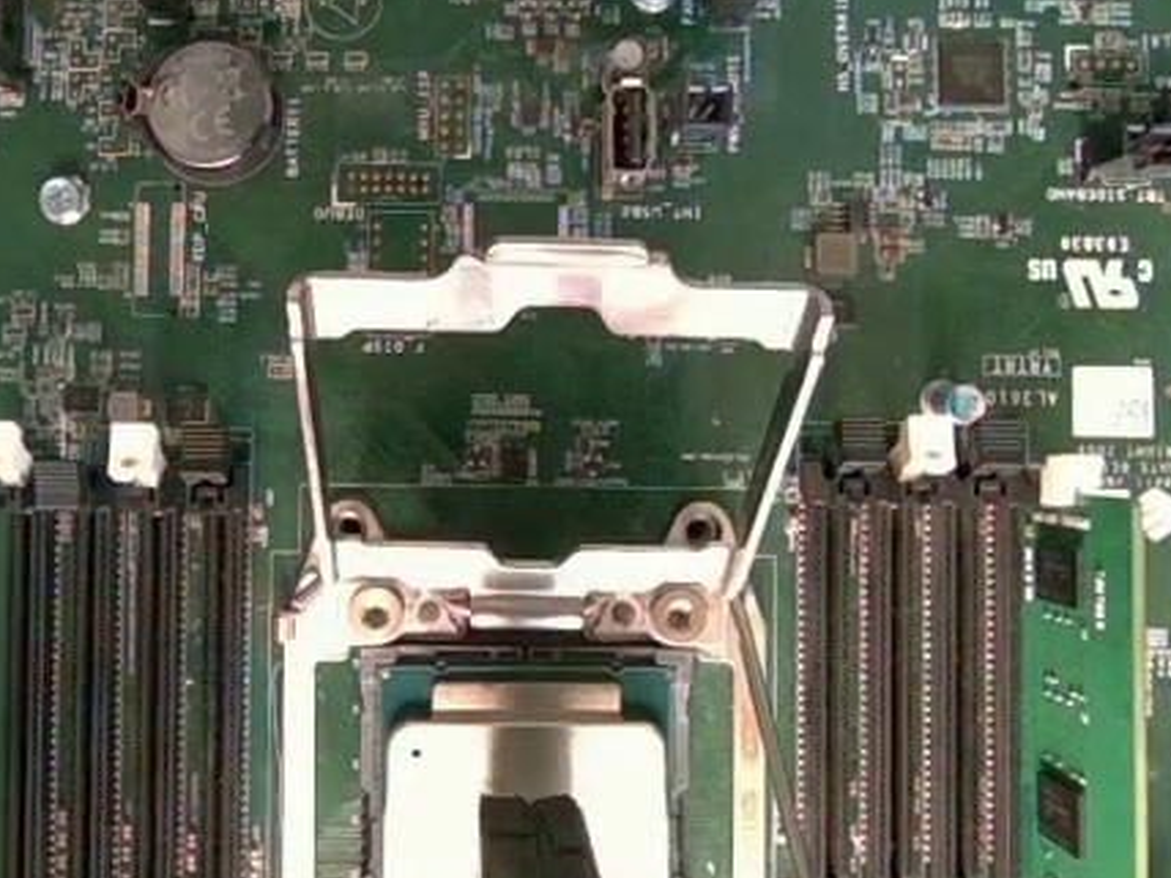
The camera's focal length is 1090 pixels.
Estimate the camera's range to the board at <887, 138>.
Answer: The board at <887, 138> appears at a camera distance of 17.5 cm.
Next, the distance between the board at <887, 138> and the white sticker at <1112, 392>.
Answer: The direct distance between the board at <887, 138> and the white sticker at <1112, 392> works out to 5.5 cm.
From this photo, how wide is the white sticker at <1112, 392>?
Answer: To grasp the white sticker at <1112, 392>, the gripper must open about 1.3 cm.
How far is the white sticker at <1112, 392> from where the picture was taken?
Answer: From the viewpoint of this photo, the white sticker at <1112, 392> is 17.3 cm away.
